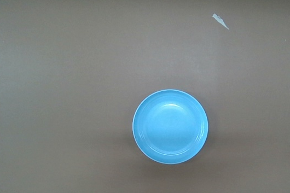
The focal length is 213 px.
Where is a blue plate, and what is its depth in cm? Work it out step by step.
Pixel: (170, 126)
Edges: (132, 126), (208, 126)
Span in the image = 208 - 132 = 76 px
Physical span ≈ 19.6 cm
Distance = focal length * physical span / span in the image = 213 * 19.6 / 76 = 54.9 cm
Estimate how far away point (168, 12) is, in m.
0.539
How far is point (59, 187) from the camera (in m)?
0.610
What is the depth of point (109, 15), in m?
0.545
